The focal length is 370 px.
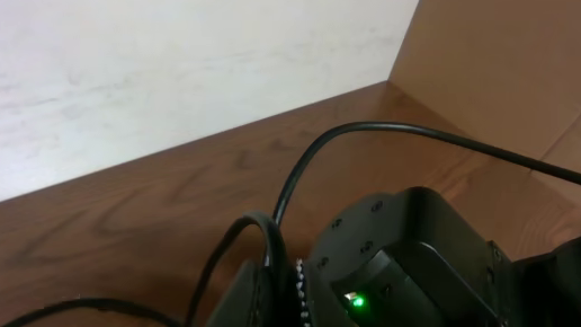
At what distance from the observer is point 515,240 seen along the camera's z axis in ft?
2.127

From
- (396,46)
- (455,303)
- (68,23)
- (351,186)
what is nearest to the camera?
(455,303)

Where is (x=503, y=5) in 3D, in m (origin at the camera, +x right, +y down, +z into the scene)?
(0.431, -0.321, 0.735)

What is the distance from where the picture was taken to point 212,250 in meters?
0.496

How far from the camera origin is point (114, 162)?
1.842ft

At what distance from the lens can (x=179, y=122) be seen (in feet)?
1.966

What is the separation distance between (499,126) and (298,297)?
2.917ft

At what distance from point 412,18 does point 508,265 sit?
840 mm

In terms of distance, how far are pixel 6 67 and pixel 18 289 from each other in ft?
0.809

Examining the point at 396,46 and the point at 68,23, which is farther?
the point at 396,46

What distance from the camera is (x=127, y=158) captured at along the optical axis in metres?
0.574

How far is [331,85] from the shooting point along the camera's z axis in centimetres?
83.5

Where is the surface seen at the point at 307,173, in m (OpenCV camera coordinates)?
(0.030, 0.017, 0.655)

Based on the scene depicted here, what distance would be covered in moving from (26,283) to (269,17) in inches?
19.48

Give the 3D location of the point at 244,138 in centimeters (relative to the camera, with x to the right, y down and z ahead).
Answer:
(-8.6, -4.8, 68.7)

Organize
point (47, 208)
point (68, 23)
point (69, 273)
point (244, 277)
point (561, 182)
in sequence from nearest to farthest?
point (244, 277)
point (68, 23)
point (69, 273)
point (47, 208)
point (561, 182)

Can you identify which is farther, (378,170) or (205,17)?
(378,170)

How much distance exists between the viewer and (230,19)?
0.541 m

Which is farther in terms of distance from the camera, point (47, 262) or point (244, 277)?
point (47, 262)

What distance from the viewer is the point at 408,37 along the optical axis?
2.999ft

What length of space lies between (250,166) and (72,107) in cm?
28.4

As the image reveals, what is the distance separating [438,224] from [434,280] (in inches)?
0.84

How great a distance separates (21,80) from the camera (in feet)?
1.321
